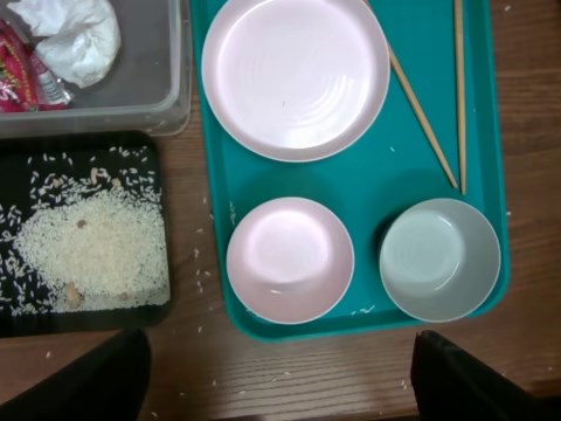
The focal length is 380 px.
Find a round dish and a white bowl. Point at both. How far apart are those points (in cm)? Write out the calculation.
Round dish: at (296, 64), depth ≈ 39.0 cm
White bowl: at (441, 244), depth ≈ 40.7 cm
Offset across the image ≈ 24.3 cm
Depth offset = 40.7 - 39.0 = 1.7 cm
Distance = √(offset across the image² + depth offset²) = √(24.3² + 1.7²) = 24.4 cm
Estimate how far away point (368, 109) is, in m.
0.39
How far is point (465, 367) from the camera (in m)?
0.07
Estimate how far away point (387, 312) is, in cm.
41.0
